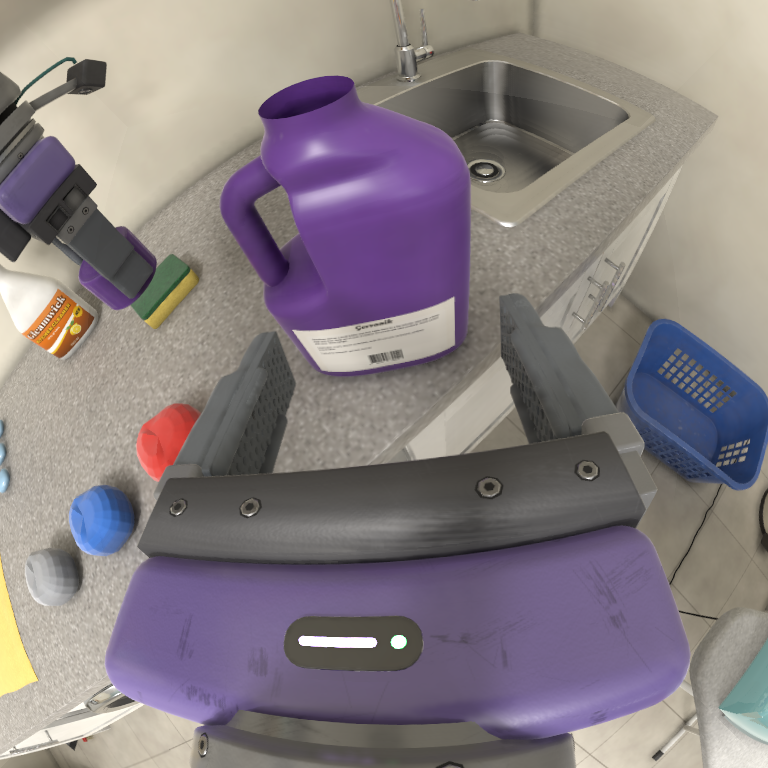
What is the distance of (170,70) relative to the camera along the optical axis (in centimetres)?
39.8

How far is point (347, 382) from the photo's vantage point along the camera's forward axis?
0.368 meters

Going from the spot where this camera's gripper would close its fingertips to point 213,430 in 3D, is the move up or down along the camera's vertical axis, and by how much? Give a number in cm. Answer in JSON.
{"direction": "down", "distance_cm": 3.1}

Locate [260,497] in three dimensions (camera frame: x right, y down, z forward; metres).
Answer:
(-0.023, 0.021, 0.067)

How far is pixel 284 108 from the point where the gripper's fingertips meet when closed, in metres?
0.157

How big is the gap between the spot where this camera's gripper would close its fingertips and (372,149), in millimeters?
101

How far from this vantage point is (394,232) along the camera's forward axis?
20.1 cm

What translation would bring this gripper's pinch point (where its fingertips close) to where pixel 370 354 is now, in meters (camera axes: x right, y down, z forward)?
(-0.014, -0.008, 0.172)

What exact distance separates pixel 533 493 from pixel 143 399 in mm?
478

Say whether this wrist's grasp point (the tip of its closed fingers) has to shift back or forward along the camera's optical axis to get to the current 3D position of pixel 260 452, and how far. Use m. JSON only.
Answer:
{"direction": "back", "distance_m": 0.033}

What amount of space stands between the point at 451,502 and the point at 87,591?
1.699 feet

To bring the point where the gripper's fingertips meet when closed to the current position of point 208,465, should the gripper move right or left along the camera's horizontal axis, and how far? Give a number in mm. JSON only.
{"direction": "left", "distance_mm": 49}

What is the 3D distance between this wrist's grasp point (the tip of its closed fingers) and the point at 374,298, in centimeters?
11.0

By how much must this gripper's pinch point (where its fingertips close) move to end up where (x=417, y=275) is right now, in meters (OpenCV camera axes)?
(0.019, -0.053, 0.087)

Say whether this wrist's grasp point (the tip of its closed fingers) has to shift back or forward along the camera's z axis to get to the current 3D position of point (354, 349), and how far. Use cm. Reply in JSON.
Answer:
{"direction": "forward", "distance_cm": 16.1}

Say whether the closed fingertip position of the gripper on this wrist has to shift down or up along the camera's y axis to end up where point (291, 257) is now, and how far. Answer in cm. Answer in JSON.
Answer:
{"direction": "up", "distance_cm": 8.1}

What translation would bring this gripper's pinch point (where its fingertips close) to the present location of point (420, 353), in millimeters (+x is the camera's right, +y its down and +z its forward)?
(30, -10, 183)

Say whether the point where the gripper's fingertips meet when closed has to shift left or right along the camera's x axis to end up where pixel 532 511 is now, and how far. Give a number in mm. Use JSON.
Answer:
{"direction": "right", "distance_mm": 21}

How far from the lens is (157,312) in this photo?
435 mm

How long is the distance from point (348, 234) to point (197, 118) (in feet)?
1.903
